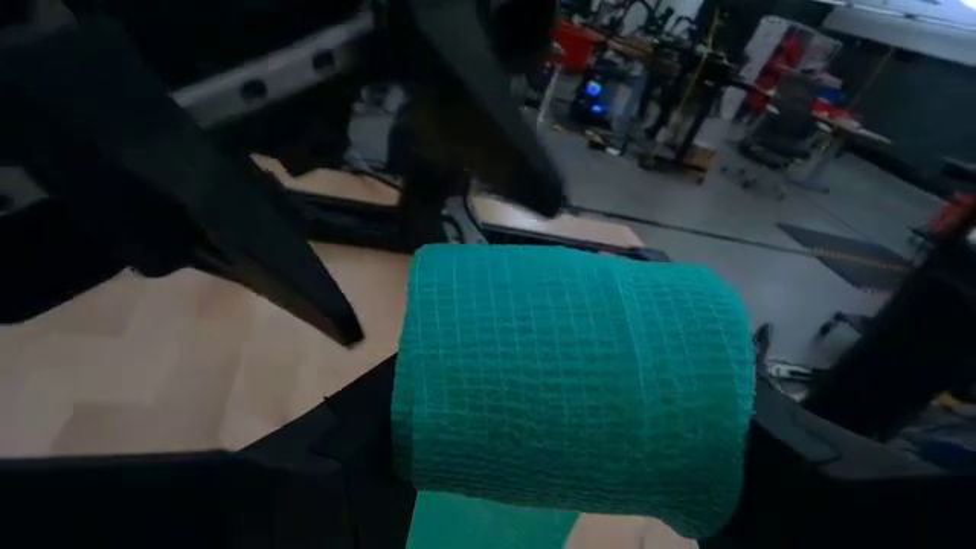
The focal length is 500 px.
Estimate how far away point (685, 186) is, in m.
4.354
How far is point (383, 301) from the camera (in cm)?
48.7
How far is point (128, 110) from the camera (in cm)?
9.5
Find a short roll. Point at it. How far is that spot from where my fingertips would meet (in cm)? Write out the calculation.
Where the fingertips would meet: pixel (539, 361), depth ≈ 10.9 cm
Short roll: pixel (572, 398), depth ≈ 6.9 cm
Ahead = object depth − fingertip depth = 6.9 − 10.9 = -4.0 cm
Right of the fingertips ≈ 0.1 cm
Down from the fingertips ≈ -0.1 cm
Total distance = √(ahead² + right² + down²) = √((-4.0)² + 0.1² + (-0.1)²) = 4.0 cm
